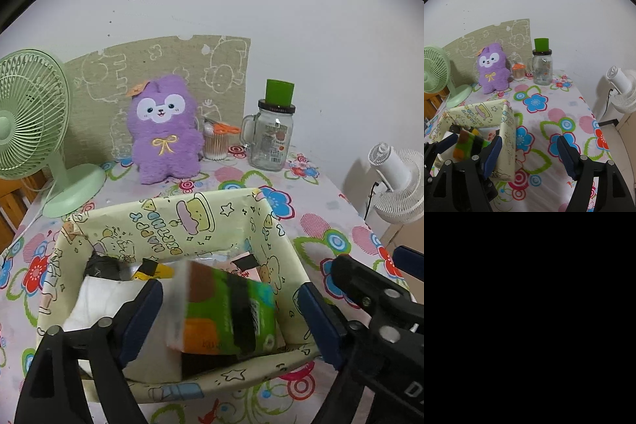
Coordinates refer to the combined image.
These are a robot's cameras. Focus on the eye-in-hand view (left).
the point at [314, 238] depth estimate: 26.3 cm
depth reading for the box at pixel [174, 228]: 19.0 cm
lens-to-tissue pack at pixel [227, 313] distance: 10.3 cm
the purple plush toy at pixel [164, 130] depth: 32.6 cm
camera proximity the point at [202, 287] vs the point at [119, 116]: The point at [202, 287]
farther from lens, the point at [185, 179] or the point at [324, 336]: The point at [185, 179]
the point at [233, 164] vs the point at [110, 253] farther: The point at [233, 164]
